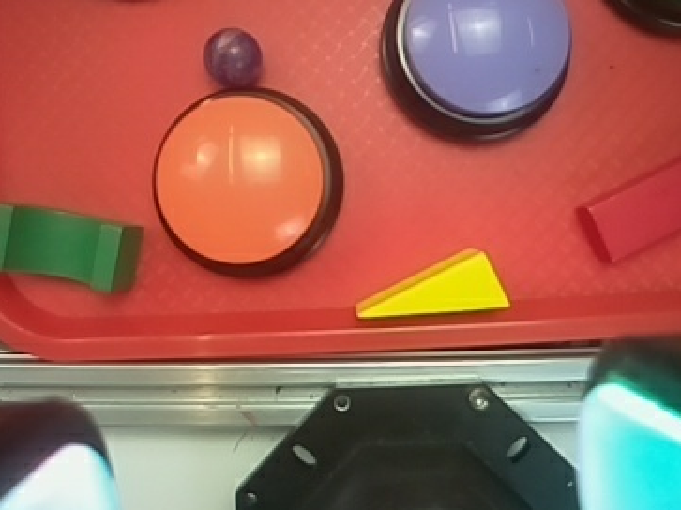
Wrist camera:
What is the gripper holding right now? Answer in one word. Nothing
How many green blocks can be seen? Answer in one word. One
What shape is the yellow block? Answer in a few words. A triangular wedge.
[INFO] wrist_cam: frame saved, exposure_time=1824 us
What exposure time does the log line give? The log line gives an exposure time of 1824 us.
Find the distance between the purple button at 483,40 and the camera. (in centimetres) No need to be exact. 25 centimeters
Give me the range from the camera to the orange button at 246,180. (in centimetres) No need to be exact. 26 centimeters
